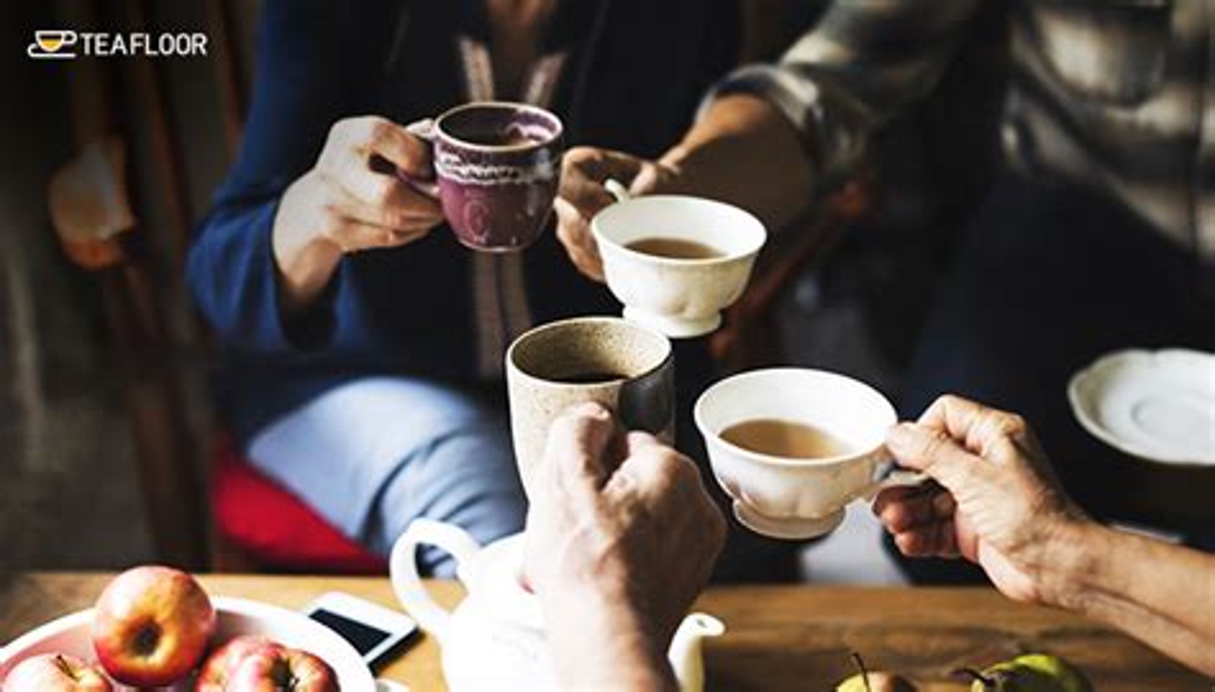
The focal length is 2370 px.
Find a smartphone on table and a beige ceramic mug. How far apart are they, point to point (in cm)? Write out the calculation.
Smartphone on table: pixel (362, 624), depth ≈ 128.0 cm
Beige ceramic mug: pixel (588, 378), depth ≈ 118.7 cm
Gap across the image ≈ 18.1 cm
Depth gap = 128.0 - 118.7 = 9.3 cm
Straight-line distance = √(gap across the image² + depth gap²) = √(18.1² + 9.3²) = 20.3 cm
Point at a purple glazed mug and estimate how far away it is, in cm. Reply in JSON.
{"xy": [495, 170], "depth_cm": 125.4}
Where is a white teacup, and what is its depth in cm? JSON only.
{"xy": [798, 477], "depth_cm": 112.6}
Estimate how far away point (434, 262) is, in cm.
134.9
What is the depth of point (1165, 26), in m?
1.432
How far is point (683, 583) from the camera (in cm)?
110.2
